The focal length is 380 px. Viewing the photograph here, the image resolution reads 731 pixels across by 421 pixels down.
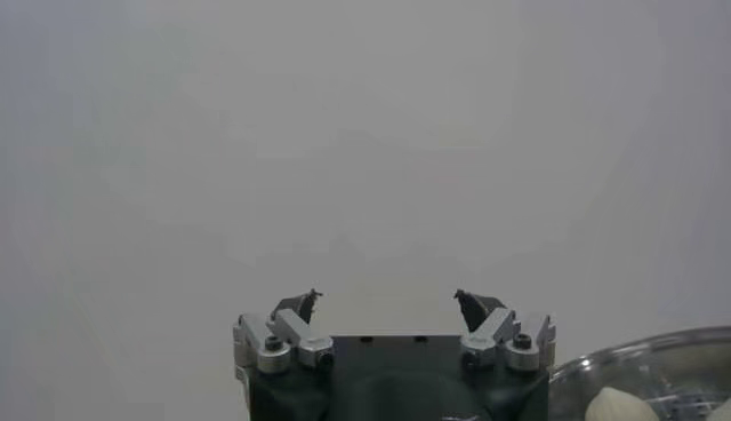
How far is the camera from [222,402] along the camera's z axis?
666 mm

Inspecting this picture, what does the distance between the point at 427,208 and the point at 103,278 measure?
0.611m

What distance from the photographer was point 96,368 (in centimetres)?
66.2

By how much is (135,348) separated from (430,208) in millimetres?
593

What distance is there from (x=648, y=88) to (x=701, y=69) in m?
0.114

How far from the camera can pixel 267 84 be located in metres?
0.679

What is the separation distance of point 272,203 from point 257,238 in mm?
71

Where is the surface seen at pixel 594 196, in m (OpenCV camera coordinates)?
(0.431, -0.030, 0.708)

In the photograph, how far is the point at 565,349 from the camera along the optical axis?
0.689 meters

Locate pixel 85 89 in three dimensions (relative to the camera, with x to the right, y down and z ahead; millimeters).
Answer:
(-512, -221, 674)

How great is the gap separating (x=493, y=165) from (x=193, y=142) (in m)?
0.551

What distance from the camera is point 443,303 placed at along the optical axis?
2.309ft

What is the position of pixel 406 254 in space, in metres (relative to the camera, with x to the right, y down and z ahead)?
(0.072, 0.079, 0.706)

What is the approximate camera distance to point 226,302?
694 millimetres

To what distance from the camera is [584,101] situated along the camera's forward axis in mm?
704

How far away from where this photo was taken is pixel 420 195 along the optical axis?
2.280 feet

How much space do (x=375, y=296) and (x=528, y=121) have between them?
0.434 m

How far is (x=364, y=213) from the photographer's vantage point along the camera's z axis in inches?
27.32
